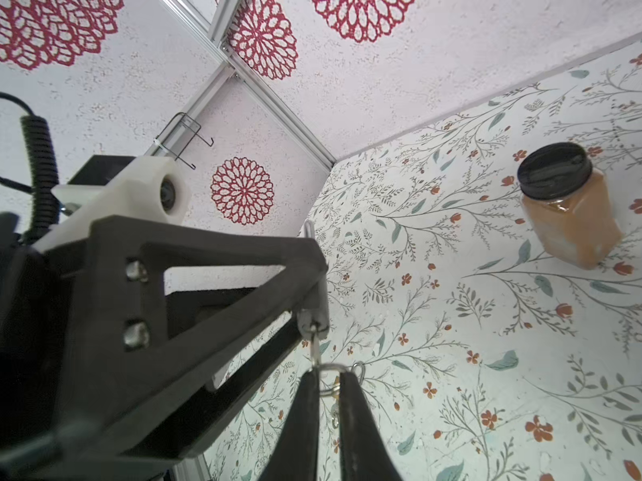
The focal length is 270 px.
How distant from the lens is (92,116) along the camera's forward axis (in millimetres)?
557

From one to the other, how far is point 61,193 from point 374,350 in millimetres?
334

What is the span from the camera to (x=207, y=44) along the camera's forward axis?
66.6 centimetres

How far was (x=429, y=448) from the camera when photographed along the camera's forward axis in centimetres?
25.4

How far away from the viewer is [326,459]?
326 mm

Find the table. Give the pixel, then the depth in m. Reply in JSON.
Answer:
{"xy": [489, 292], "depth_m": 0.284}

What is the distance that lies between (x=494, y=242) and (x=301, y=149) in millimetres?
648

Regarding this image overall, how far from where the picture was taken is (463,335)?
28.2 cm

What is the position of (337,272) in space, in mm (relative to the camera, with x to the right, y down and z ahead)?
(32, 56, 507)

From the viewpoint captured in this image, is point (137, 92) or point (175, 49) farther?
point (175, 49)

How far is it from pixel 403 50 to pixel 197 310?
0.557 m

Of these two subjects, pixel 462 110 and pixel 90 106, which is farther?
pixel 90 106

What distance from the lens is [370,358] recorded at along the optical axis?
1.157 ft

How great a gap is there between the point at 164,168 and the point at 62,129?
0.583m

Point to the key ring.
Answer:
(333, 367)

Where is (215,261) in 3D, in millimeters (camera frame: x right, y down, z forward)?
(-40, 7, 105)

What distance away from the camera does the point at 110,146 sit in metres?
0.574

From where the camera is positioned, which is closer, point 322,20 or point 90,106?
point 322,20

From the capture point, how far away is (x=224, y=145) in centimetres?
70.6
